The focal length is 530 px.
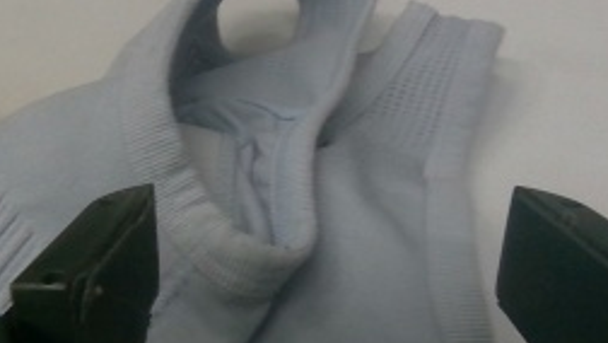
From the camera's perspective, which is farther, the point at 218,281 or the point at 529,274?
the point at 218,281

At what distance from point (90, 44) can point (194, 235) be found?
22.4 cm

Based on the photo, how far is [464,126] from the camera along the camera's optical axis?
0.707 ft

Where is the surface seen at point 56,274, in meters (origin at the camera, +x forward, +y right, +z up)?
(0.064, -0.031, -0.013)

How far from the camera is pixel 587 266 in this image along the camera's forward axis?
8.0 cm

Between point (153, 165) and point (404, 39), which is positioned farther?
point (404, 39)

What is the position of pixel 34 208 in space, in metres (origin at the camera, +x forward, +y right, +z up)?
(0.122, -0.065, -0.009)

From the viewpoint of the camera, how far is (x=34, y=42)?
0.304m

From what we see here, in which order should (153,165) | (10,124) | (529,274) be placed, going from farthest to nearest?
(10,124) > (153,165) > (529,274)

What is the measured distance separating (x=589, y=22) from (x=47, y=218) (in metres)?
0.272

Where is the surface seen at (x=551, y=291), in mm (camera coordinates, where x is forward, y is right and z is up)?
(88, 41, -20)

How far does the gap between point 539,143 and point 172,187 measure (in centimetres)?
16.6

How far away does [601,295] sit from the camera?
7.7cm

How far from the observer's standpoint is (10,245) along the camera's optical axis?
114mm

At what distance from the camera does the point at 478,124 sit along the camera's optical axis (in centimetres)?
23.2

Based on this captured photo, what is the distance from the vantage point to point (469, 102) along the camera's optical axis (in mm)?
221

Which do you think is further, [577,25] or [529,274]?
[577,25]

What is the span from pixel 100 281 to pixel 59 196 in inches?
2.45

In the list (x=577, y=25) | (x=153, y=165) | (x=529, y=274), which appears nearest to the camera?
(x=529, y=274)

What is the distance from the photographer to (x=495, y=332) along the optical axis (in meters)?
0.171

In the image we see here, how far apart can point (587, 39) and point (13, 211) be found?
0.867 feet

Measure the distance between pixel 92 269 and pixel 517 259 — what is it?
74 mm

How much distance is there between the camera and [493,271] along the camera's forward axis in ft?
0.604
